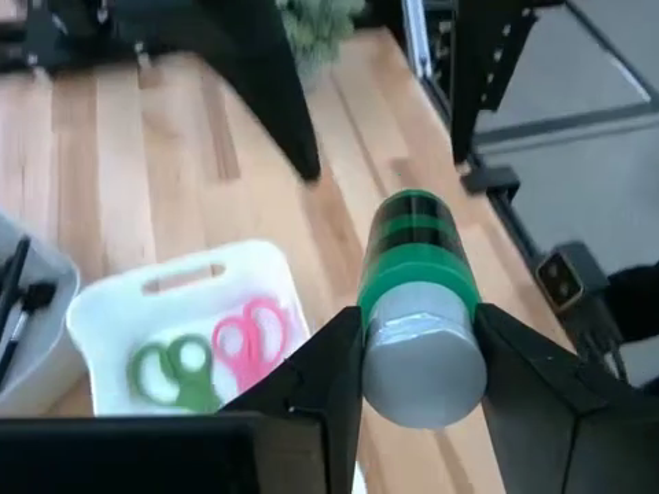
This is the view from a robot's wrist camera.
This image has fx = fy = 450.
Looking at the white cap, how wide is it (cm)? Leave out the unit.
2.3
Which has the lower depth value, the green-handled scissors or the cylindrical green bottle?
cylindrical green bottle
